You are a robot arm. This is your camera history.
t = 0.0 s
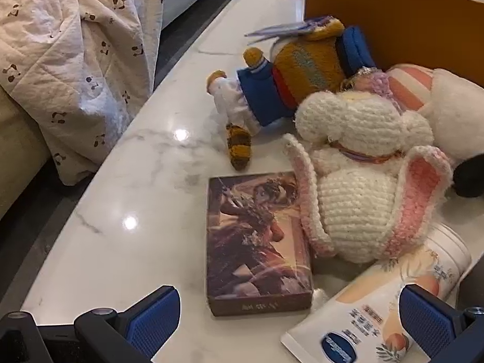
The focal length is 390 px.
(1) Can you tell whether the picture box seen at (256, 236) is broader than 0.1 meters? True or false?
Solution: False.
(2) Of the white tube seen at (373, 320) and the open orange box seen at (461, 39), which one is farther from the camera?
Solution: The open orange box is the farther one.
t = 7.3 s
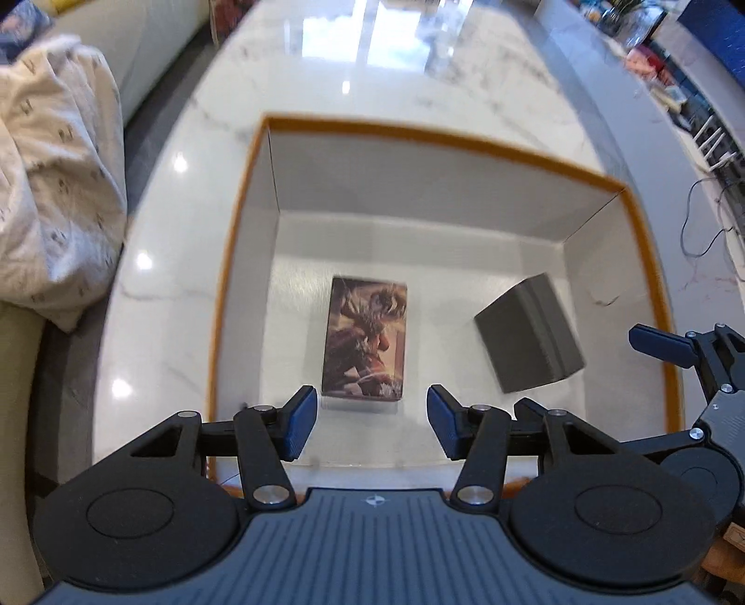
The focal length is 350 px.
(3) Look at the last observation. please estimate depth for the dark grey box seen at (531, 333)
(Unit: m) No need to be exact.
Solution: Maybe 0.22 meters.
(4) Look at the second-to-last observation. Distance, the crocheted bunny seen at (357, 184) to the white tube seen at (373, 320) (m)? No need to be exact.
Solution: Approximately 0.08 meters.
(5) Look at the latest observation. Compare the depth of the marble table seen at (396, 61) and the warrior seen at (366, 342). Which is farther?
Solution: The marble table is more distant.
